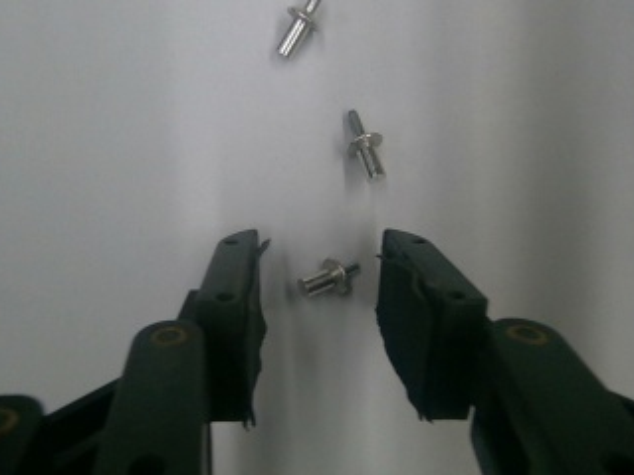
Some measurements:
From the viewpoint of this photo, the point at column 389, row 226 is 4.5 inches away.
The point at column 385, row 454 appears at a camera distance of 4.7 inches.
Going straight from the point at column 278, row 145 to the point at column 539, row 105 covers 2.7 inches.
The point at column 278, row 145 lies at roughly 4.3 inches from the camera.
Between the point at column 359, row 173 and the point at column 385, row 454, the distance is 3.0 inches.
